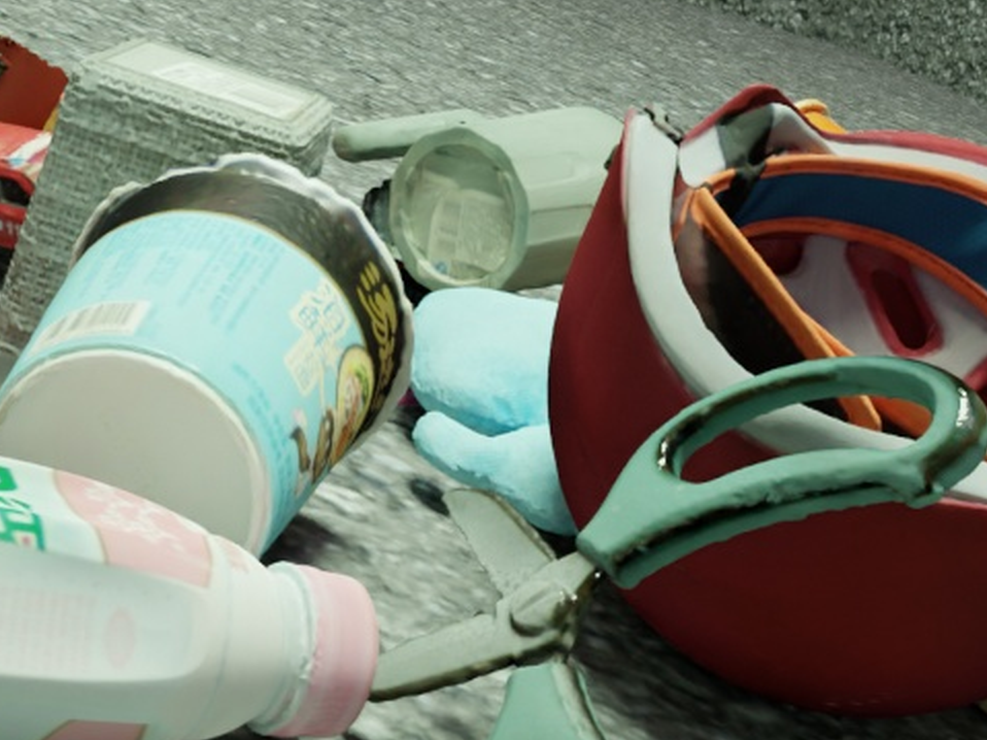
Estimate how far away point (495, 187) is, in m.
0.835
